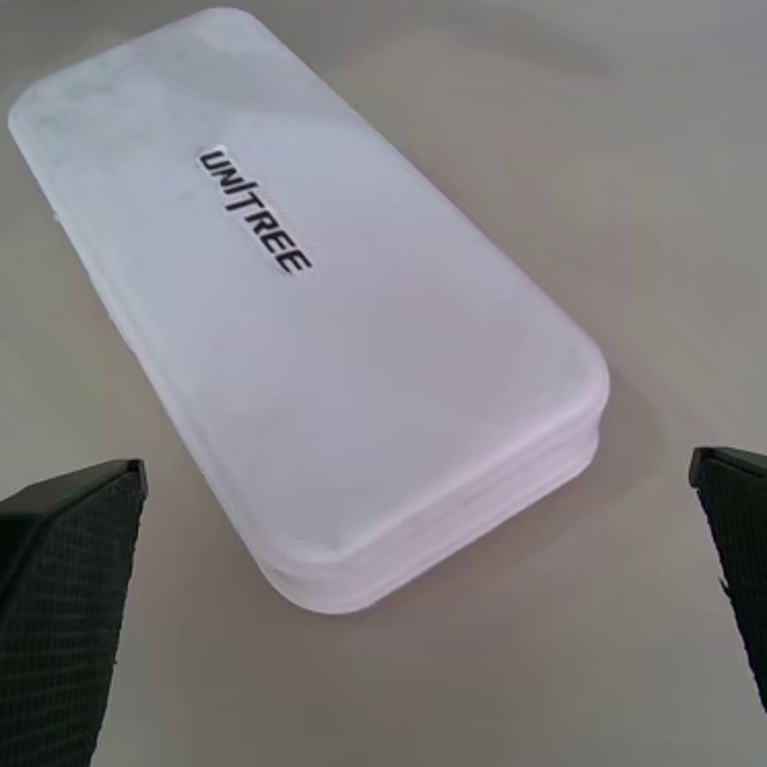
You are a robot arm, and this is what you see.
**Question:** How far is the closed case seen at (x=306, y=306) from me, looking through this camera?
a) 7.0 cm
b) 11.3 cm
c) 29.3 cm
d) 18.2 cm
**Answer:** d

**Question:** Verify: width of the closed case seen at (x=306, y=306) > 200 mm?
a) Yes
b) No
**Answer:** b

